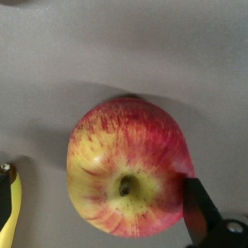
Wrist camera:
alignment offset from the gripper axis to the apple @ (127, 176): 1.7 cm to the right, 1.6 cm up
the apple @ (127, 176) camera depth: 14.7 cm
